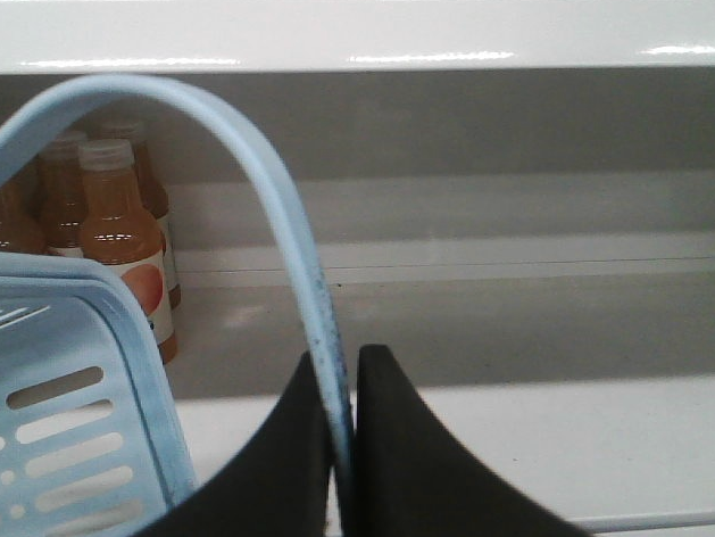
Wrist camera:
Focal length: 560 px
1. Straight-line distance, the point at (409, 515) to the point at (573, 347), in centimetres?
About 53.4 centimetres
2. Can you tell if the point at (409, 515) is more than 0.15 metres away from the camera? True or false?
False
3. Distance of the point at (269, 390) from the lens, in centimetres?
About 47.1 centimetres
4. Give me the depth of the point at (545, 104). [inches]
About 22.7 inches
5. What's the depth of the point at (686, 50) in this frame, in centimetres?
About 23.3 centimetres
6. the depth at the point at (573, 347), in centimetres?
About 55.4 centimetres
